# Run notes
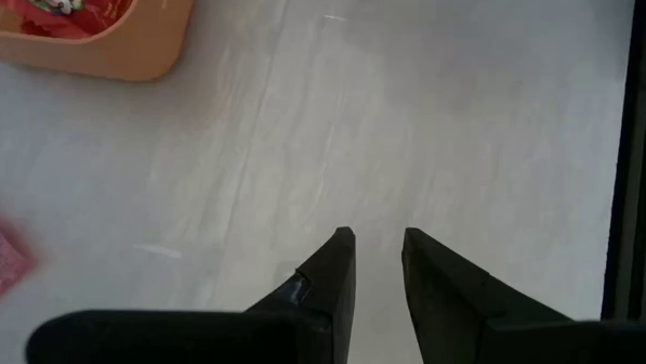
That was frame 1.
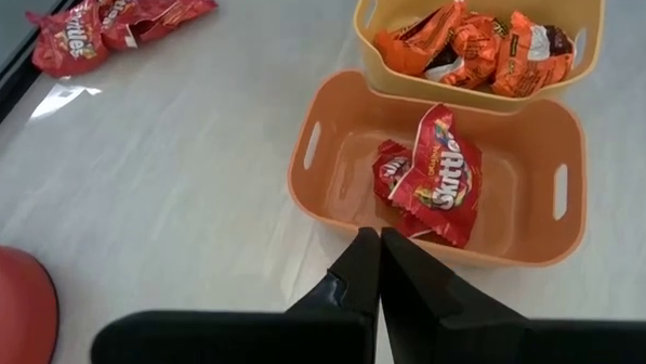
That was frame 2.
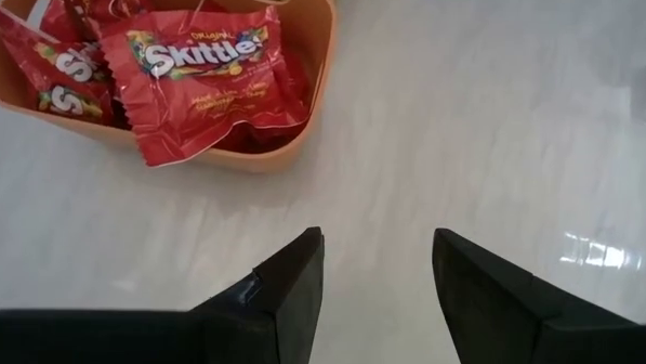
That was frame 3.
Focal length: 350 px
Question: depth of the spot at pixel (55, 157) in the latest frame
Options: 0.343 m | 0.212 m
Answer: 0.212 m

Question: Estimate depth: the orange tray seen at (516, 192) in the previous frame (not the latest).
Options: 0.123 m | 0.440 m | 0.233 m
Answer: 0.233 m

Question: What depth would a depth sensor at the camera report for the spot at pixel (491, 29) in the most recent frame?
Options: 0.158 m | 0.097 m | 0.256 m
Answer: 0.256 m

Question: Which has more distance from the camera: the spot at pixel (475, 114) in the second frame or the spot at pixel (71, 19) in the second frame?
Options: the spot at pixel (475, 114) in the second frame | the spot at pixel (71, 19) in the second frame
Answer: the spot at pixel (71, 19) in the second frame

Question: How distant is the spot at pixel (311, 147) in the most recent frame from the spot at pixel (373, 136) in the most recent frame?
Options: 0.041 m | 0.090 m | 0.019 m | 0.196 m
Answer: 0.041 m

